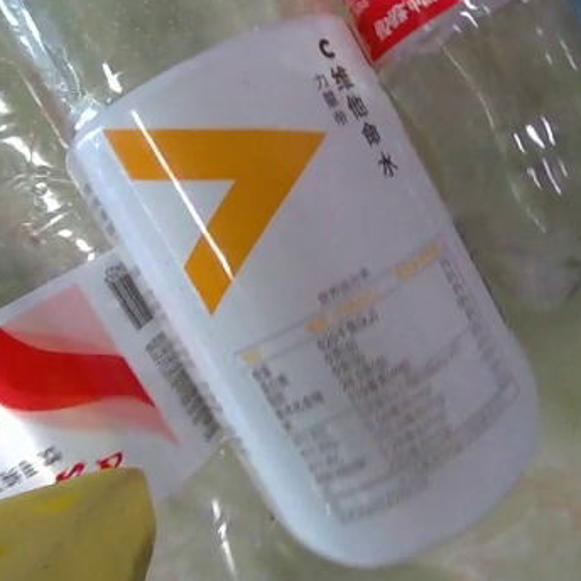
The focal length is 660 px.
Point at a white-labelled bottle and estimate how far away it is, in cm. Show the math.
Position in the image: (318, 333)
Opposite edges: (123, 247), (382, 94)
Apparent size = sqrt((382 - 123)^2 + (247 - 94)^2) = 301 px
True size ≈ 5.6 cm
Distance from the camera = focal length * true size / apparent size = 660 * 5.6 / 301 = 12.3 cm
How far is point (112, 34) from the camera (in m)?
0.122
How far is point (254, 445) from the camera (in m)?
0.126
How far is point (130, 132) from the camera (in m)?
0.114
